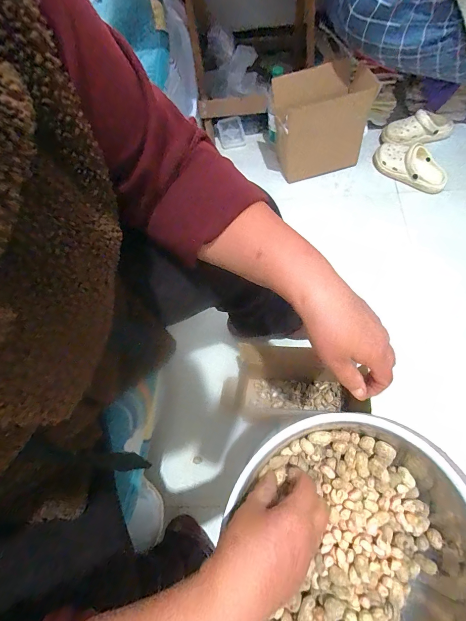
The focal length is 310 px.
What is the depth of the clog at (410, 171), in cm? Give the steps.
Opposite edges: (375, 150), (447, 180)
True size ≈ 22.5 cm
Size in pixels = √((447 - 375)² + (180 - 150)²) = 78 px
Depth = focal length · true size / size in pixels = 310 · 22.5 / 78 = 89.4 cm
